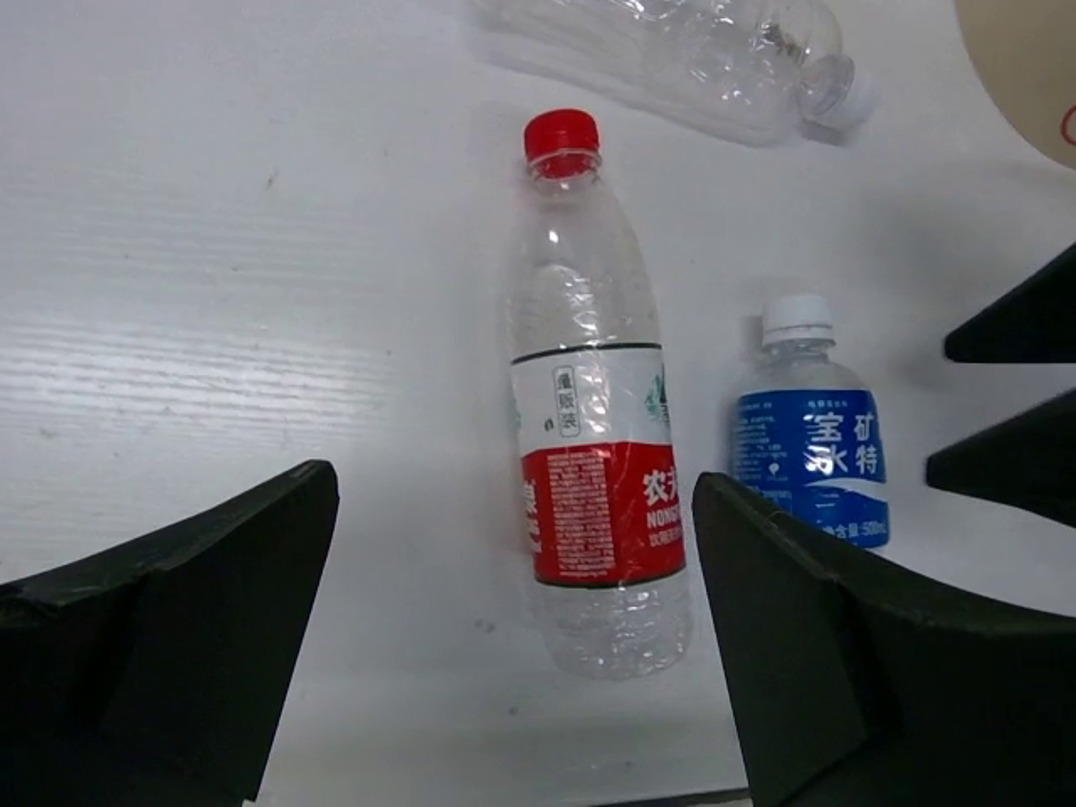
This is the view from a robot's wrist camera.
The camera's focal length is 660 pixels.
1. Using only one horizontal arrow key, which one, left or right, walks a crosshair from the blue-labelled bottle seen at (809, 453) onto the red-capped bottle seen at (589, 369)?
left
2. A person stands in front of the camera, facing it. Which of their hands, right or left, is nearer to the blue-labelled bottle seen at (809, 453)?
left
